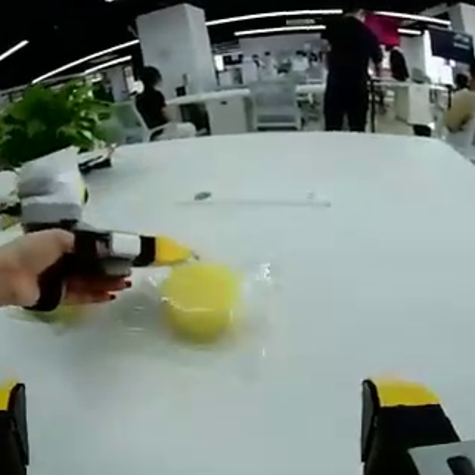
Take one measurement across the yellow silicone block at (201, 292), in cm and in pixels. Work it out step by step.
Actual size ≈ 8.1 cm
Edges: (193, 340), (206, 263)
Size in the image = sqrt((206 - 193)^2 + (340 - 263)^2) = 78 px
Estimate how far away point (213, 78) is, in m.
4.862
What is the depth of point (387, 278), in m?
0.310
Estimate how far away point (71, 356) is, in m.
0.299
